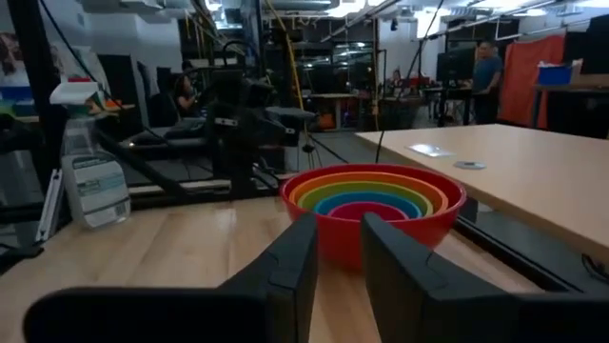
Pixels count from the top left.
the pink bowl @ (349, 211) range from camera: 0.491 metres
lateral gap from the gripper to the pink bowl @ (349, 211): 0.056 metres right
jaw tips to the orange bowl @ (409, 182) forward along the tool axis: 0.367 metres
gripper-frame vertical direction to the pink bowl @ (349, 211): down
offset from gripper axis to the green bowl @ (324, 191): 0.019 metres right, 0.157 metres down
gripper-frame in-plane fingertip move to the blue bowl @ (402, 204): 0.134 metres right, 0.153 metres down
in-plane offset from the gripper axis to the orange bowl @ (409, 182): 0.154 metres right, 0.134 metres down
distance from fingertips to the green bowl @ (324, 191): 0.412 metres
